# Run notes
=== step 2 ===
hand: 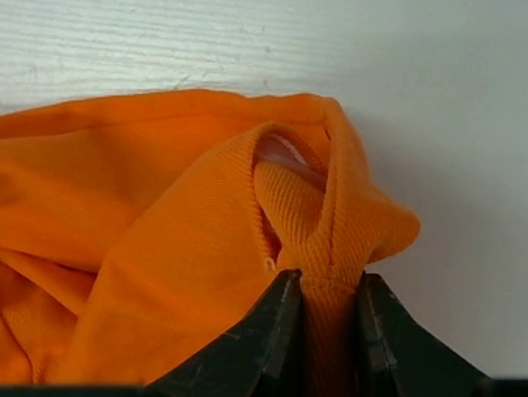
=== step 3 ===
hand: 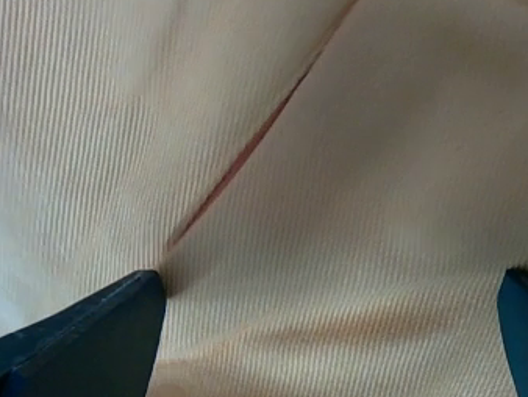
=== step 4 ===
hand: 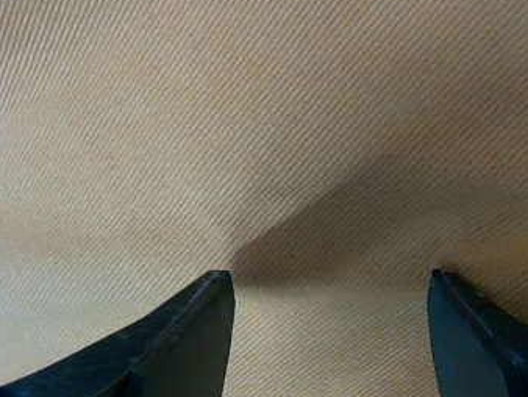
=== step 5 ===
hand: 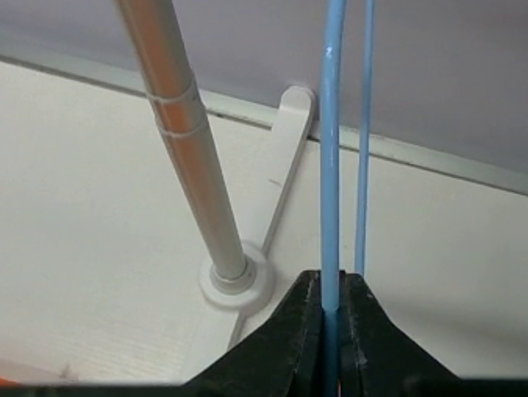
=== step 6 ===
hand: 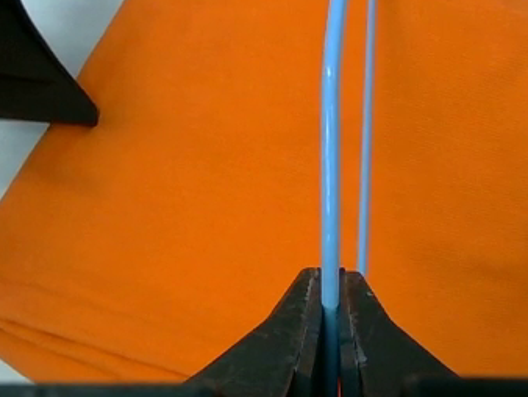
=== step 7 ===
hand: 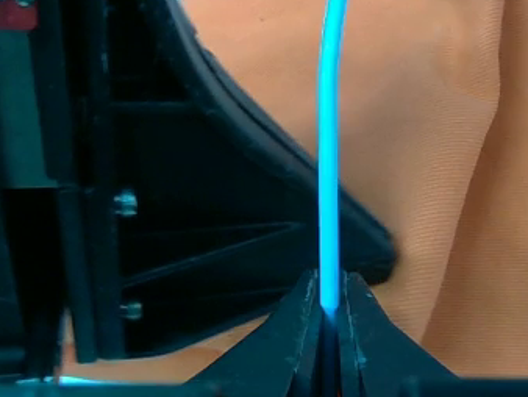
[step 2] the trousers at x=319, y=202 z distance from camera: 15.6 cm
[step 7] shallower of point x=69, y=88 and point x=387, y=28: point x=69, y=88
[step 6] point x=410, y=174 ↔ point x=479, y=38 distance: 8.3 cm
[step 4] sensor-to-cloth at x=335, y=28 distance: 13.2 cm
